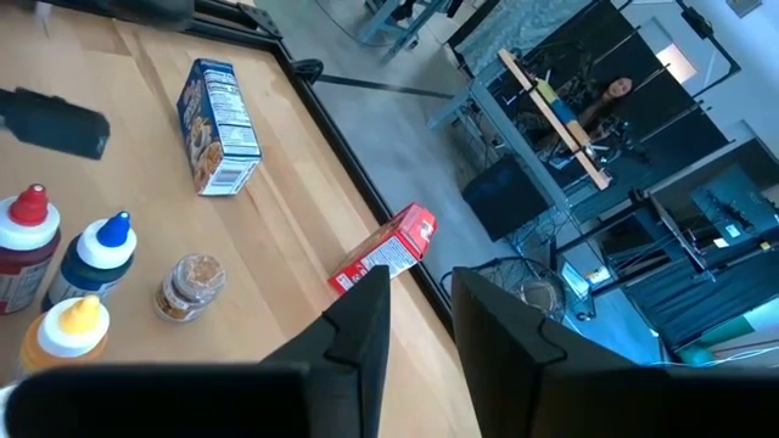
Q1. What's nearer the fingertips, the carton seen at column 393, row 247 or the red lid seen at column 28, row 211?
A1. the red lid

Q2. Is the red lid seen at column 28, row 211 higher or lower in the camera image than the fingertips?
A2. higher

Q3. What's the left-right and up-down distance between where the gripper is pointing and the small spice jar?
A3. 15.6 cm to the left and 9.4 cm down

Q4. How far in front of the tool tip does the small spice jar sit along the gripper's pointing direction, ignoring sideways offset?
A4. 16.1 cm

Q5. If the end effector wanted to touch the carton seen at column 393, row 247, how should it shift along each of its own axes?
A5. 0.4 cm to the left, 11.6 cm down and 27.1 cm forward

